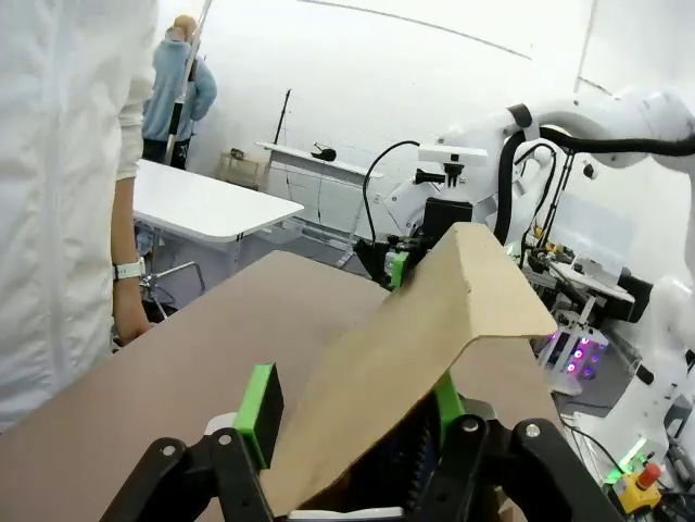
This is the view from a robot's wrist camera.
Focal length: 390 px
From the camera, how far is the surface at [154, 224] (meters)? 0.84
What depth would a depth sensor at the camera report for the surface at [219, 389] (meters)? 0.41
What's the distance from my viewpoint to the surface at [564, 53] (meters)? 3.19
